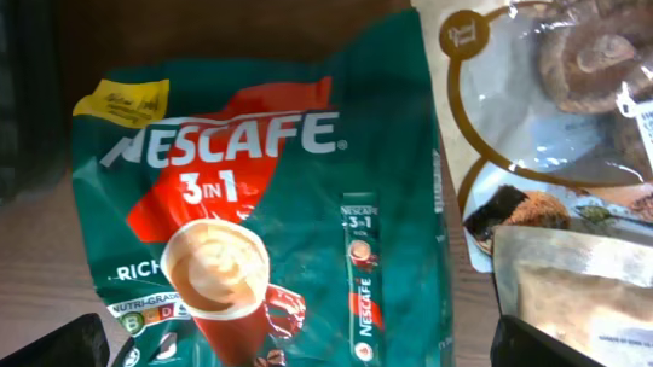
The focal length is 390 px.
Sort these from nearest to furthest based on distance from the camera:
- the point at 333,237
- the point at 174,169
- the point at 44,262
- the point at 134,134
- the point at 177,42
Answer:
the point at 333,237 < the point at 174,169 < the point at 134,134 < the point at 177,42 < the point at 44,262

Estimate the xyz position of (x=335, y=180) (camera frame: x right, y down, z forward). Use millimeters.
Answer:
(3, -1, 160)

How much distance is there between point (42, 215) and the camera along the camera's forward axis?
298 mm

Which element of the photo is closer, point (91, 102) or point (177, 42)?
point (91, 102)

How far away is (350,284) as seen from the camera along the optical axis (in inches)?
6.36

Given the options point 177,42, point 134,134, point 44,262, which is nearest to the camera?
point 134,134

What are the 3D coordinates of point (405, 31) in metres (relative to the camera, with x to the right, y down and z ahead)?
(0.036, -0.070, 0.185)

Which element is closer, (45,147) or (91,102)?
(91,102)

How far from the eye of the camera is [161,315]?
0.19 m

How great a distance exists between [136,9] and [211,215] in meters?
0.18

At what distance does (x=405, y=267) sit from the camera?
6.00 inches

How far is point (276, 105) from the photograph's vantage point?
0.654 ft

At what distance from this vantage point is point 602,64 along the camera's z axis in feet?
0.54

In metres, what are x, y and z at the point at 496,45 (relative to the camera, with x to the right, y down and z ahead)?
(0.083, -0.068, 0.197)

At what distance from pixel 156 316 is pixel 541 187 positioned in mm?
202

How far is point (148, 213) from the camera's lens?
0.18 metres

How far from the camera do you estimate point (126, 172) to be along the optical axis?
189mm

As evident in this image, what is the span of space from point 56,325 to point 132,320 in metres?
0.17

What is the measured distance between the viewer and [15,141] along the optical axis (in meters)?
0.24

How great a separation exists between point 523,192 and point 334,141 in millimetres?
104

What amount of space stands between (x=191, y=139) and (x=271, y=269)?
7.4 centimetres

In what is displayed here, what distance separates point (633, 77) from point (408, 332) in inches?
5.19

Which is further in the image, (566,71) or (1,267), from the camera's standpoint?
(1,267)
